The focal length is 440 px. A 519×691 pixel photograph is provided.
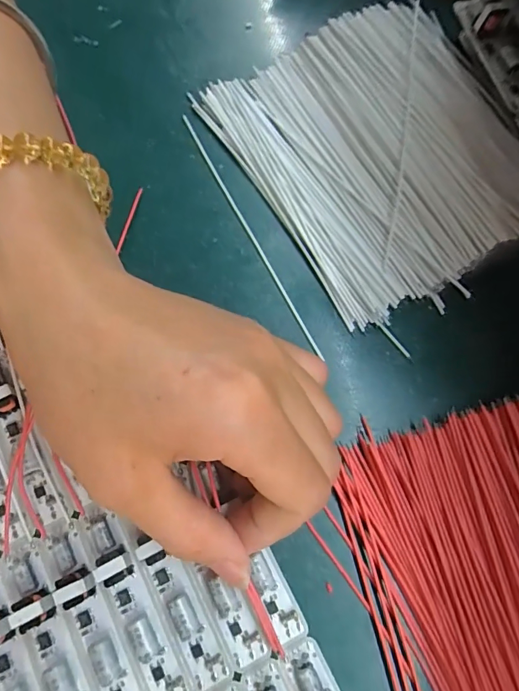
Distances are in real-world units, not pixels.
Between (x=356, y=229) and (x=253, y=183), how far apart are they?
2.11 inches

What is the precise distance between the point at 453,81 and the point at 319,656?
0.837 feet

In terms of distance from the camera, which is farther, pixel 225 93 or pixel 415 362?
pixel 225 93

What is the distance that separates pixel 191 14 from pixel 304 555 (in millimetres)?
276

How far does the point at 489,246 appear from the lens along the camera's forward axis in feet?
0.647

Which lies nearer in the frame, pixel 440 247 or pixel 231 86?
pixel 440 247

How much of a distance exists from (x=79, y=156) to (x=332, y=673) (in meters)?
0.201

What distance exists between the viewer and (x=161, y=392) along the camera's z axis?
109mm

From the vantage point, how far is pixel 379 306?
198 millimetres

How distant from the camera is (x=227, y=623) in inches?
6.01

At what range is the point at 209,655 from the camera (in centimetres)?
14.8

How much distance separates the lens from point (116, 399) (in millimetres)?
110

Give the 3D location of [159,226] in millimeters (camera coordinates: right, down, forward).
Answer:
(-47, -54, 205)

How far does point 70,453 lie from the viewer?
4.68 inches

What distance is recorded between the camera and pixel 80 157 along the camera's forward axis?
0.504 ft

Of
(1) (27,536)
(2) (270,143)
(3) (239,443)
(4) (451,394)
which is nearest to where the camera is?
(3) (239,443)

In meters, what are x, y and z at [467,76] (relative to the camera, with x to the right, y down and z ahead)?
(0.101, -0.131, 0.233)

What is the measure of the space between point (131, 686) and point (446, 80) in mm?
287

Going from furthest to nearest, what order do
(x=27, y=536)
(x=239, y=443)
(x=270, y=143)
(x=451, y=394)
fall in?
1. (x=270, y=143)
2. (x=451, y=394)
3. (x=27, y=536)
4. (x=239, y=443)

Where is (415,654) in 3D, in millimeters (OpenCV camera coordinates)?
(56, 111, 155)

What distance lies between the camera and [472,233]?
19.9 cm

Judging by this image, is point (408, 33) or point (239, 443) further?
point (408, 33)
